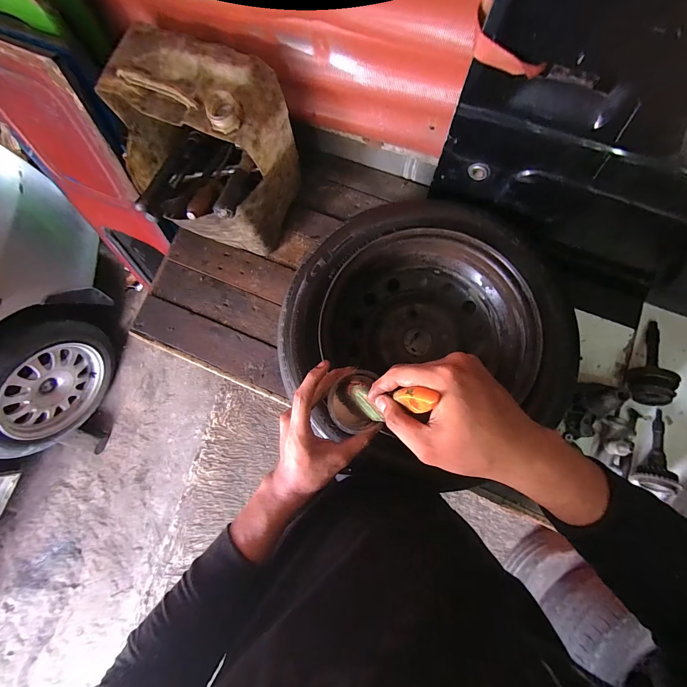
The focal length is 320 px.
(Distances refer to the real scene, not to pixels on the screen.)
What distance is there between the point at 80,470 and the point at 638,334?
2.082m

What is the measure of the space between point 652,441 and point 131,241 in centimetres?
151.0

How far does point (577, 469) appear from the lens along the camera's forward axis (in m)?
0.231

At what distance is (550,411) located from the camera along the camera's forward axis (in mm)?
538

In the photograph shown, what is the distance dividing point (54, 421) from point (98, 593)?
0.744 m

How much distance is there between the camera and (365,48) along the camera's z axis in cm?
50.5

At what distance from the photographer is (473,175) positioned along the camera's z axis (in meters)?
0.561

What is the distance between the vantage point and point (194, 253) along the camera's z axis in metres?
0.799

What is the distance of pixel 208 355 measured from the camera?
753mm

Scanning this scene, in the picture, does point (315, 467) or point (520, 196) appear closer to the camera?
point (315, 467)

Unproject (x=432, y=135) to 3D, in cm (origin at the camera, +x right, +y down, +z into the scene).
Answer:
(17.3, -40.3, 61.7)

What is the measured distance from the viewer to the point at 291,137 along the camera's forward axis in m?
0.660

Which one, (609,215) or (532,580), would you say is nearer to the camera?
(609,215)

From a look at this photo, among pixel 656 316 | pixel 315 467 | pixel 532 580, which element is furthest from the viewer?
pixel 532 580

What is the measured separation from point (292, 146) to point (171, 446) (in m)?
1.365

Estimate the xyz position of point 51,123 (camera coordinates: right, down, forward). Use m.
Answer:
(-0.601, -0.453, 0.653)

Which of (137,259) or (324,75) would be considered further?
(137,259)

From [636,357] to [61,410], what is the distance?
6.346ft

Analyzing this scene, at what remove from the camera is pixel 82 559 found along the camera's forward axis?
4.549 feet

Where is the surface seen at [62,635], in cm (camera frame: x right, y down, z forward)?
(-115.5, 120.3, 130.7)

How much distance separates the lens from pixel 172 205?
1.913ft

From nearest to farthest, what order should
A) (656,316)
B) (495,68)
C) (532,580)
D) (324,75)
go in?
(495,68) → (324,75) → (656,316) → (532,580)

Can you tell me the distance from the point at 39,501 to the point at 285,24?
6.535 ft
